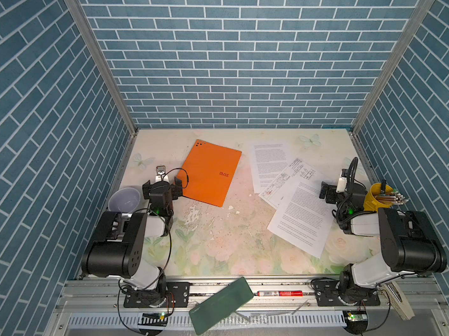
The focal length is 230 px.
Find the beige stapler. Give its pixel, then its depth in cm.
(396, 299), 72.6 cm
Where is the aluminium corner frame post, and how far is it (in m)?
(388, 76), 1.017 m
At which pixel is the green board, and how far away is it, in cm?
(239, 288), 75.0 cm
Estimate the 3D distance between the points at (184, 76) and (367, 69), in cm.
80.8
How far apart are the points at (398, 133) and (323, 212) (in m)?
0.445
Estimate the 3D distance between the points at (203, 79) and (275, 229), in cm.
71.0
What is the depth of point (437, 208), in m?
0.766
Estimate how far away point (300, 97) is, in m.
1.130
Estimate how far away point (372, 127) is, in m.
1.145
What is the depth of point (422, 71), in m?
0.839
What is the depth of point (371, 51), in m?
0.955
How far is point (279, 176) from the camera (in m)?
1.054
